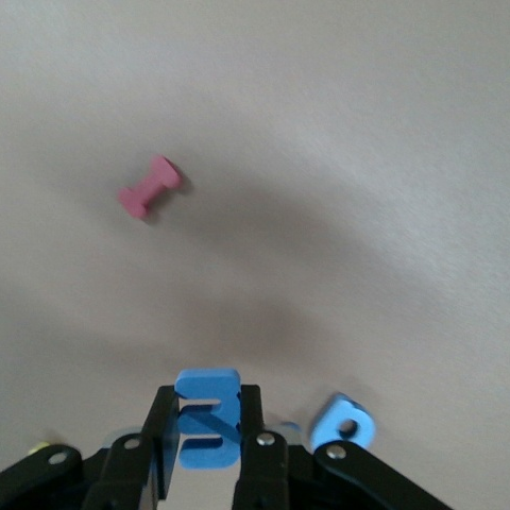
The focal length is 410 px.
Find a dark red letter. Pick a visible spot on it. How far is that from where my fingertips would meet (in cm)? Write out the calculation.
Where the fingertips would meet: pixel (209, 406), depth: about 16.4 cm
Dark red letter: pixel (150, 188), depth: about 19.9 cm
Ahead = object depth - fingertip depth = 19.9 - 16.4 = 3.5 cm
Right of the fingertips: about -3.1 cm
Down from the fingertips: about -9.3 cm
Distance = sqrt(ahead^2 + right^2 + down^2) = sqrt(3.5^2 + (-3.1)^2 + (-9.3)^2) = 10.4 cm
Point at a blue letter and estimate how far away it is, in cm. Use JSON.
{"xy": [209, 430], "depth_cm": 14.1}
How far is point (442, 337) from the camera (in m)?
0.188
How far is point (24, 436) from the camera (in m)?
0.232
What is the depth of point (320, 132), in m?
0.185
